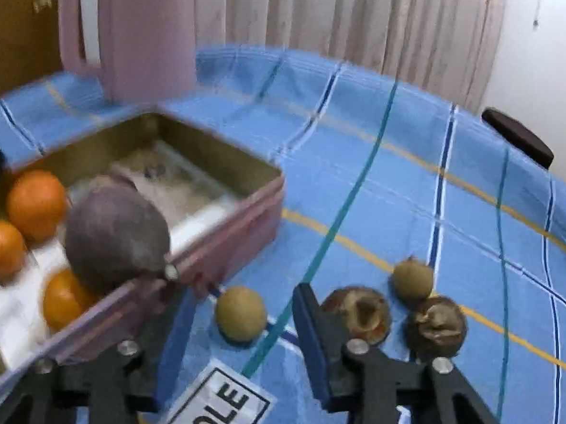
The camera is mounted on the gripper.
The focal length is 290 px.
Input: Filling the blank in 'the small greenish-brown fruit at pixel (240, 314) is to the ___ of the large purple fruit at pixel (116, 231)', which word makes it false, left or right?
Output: left
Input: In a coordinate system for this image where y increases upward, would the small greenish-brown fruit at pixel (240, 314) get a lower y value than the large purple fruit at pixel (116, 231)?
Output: yes
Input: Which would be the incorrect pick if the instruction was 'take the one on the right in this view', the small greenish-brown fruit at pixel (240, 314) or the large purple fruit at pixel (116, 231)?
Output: the large purple fruit
